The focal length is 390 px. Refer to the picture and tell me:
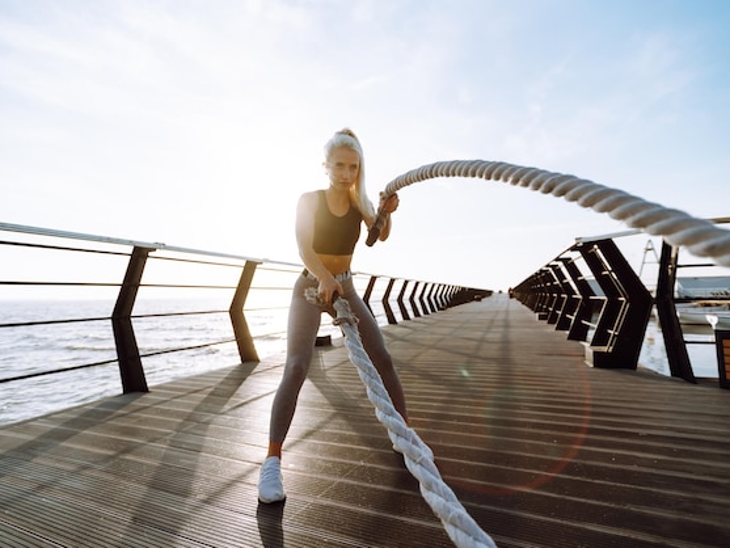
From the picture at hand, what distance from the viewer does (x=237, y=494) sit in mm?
1790

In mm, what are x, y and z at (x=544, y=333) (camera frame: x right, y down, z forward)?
(3623, 1208, 8052)

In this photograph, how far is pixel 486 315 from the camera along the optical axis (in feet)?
45.7

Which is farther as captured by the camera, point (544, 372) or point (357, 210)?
point (544, 372)

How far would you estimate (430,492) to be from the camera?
0.85 meters

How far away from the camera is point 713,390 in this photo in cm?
341

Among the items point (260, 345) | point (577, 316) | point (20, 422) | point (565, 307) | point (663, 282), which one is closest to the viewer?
point (20, 422)

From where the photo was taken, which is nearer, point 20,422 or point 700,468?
point 700,468

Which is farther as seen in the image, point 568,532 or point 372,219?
point 372,219

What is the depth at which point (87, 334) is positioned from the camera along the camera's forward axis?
27.1m

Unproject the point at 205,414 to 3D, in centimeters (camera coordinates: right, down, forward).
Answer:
(-124, 109, 297)

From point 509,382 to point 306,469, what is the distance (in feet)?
8.69

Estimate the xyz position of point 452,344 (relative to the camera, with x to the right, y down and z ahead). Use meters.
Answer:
(1.53, 1.23, 6.94)

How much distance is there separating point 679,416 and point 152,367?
12.4m

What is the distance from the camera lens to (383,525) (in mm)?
1538

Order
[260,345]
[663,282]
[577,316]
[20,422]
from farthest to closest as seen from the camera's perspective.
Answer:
[260,345] → [577,316] → [663,282] → [20,422]

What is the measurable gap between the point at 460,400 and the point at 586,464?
135 cm

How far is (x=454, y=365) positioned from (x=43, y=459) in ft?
13.4

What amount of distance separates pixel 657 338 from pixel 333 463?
26.9 m

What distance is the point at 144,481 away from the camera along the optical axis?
1.92 metres

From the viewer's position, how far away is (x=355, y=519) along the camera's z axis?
1.58 meters

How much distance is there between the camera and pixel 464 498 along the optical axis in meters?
1.72

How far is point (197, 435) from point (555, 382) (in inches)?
130
